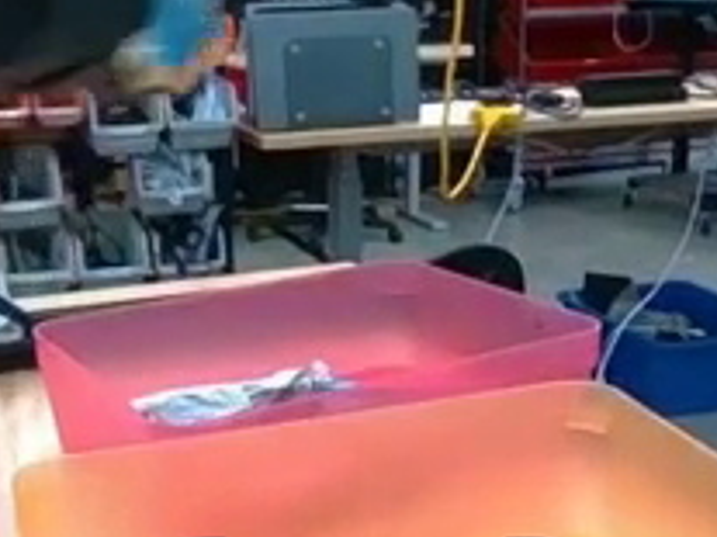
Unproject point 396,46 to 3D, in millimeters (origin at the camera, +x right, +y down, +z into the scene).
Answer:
(71, -456, 2424)

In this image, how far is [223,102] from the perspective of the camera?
7.768 ft

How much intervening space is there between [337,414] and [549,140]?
2195 mm

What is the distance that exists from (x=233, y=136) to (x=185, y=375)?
1751mm

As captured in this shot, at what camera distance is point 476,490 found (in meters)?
0.49

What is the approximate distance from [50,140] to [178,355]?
1.73m

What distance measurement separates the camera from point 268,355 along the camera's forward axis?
679mm

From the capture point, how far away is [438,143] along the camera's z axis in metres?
2.44

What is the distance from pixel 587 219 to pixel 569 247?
0.19 meters

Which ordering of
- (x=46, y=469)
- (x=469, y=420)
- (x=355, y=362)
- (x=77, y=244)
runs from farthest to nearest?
(x=77, y=244) → (x=355, y=362) → (x=469, y=420) → (x=46, y=469)

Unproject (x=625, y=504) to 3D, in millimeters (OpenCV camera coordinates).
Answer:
(110, 99, 473)

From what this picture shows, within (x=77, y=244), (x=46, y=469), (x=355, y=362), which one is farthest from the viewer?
(x=77, y=244)

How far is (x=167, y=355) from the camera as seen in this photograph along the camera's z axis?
2.130ft

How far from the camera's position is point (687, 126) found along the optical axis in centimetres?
270.4

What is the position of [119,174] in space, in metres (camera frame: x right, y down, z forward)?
(-0.503, -0.192, 2.346)

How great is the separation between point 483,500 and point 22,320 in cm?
38.8

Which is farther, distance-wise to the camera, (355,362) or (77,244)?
(77,244)

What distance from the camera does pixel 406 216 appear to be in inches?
142.31

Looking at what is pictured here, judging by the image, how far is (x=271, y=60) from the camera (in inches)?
92.29

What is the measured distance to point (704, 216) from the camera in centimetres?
386.3

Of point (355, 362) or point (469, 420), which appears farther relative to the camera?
point (355, 362)

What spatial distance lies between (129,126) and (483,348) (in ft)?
5.78

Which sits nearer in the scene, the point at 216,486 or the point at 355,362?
the point at 216,486
